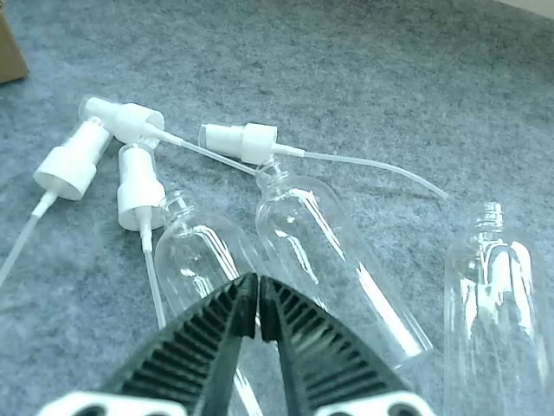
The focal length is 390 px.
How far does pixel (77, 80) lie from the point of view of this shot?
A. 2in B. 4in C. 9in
C. 9in
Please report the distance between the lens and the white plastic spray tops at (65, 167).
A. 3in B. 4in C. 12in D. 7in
D. 7in
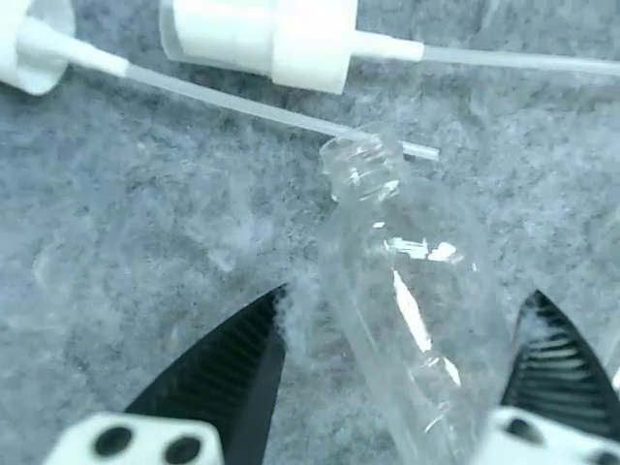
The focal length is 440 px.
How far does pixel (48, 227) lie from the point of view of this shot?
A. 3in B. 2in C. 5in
C. 5in
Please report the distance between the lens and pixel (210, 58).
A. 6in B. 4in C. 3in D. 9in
B. 4in
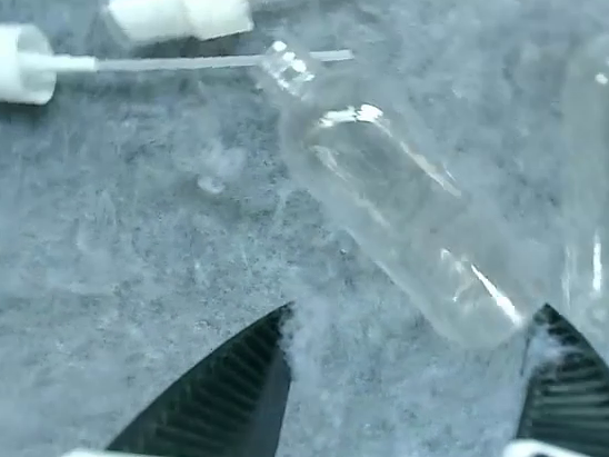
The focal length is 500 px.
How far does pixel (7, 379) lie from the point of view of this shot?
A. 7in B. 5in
A. 7in
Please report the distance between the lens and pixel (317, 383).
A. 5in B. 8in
B. 8in
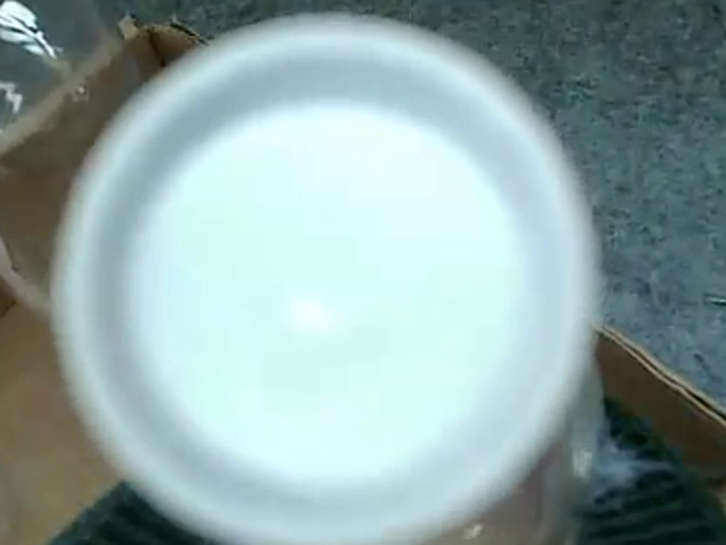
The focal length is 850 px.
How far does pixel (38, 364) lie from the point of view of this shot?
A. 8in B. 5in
A. 8in
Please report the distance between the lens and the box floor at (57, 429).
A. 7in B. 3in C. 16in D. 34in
A. 7in
